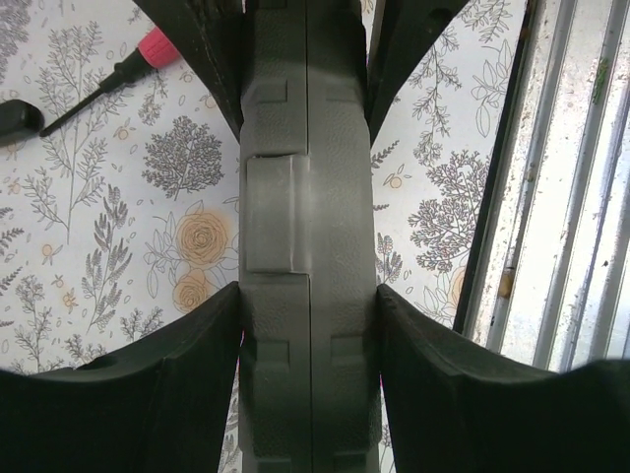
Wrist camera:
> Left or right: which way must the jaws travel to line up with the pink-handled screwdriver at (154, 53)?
Left.
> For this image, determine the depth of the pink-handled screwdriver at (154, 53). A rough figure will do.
263 millimeters.
